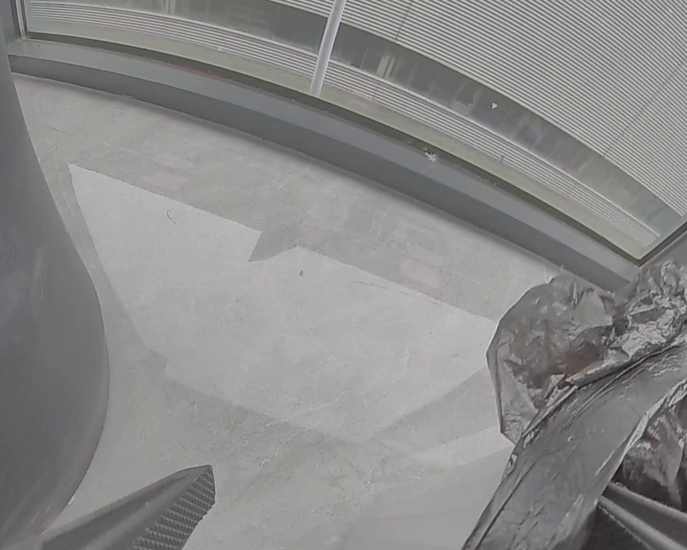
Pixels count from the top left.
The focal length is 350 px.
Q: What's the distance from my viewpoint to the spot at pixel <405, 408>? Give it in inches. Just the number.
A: 13.1
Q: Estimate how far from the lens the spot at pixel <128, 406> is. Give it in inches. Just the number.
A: 10.6
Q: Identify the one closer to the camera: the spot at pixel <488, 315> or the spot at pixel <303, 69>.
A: spot at pixel <488, 315>
